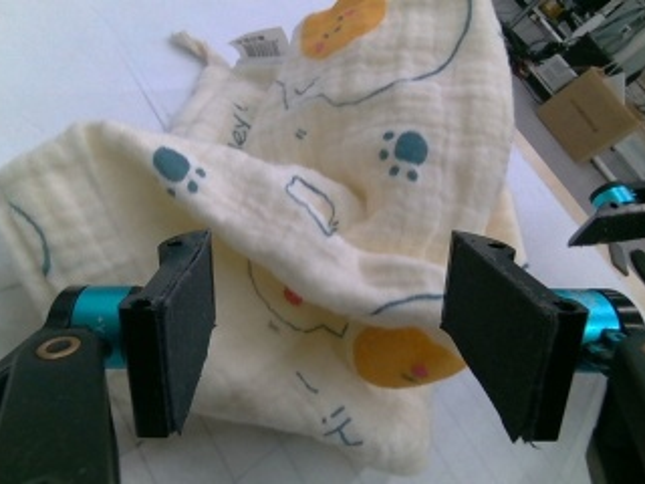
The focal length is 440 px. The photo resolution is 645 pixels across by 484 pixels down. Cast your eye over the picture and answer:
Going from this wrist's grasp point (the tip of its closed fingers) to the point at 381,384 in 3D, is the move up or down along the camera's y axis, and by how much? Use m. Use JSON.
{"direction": "down", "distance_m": 0.037}

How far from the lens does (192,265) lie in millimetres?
74

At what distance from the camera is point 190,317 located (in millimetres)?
73

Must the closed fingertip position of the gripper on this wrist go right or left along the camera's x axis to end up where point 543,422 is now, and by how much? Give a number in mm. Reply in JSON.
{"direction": "right", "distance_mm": 32}

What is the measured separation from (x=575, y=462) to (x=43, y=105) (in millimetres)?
288

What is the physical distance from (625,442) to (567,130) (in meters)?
3.157

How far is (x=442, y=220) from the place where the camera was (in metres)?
0.121

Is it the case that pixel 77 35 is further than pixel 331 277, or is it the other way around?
pixel 77 35

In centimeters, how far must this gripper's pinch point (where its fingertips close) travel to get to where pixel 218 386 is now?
4.6

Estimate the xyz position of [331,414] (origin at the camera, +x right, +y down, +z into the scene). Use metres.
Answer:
(0.003, 0.053, 0.135)

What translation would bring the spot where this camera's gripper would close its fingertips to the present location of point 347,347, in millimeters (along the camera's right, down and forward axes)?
(7, 26, 26)

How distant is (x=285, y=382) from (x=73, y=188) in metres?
0.082

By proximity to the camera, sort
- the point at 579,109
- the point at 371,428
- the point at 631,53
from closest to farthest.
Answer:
the point at 371,428 < the point at 579,109 < the point at 631,53

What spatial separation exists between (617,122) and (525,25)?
1348 millimetres

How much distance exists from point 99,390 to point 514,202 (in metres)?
0.345

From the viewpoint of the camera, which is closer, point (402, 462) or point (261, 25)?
point (402, 462)

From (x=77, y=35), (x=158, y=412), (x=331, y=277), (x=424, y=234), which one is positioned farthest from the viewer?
(x=77, y=35)

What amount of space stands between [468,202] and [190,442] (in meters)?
0.104

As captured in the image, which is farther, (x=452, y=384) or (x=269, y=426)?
(x=452, y=384)

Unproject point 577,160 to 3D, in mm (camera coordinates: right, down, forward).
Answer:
(1550, -499, 2785)

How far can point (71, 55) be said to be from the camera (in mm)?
172

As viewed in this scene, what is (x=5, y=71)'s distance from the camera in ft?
0.493

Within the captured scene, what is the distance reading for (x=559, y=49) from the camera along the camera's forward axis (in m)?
3.194

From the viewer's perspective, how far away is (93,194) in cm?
10.4

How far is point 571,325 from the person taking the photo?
65mm

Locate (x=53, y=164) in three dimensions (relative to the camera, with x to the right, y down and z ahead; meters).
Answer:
(-0.072, -0.021, 0.112)

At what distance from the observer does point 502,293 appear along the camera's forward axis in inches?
3.00
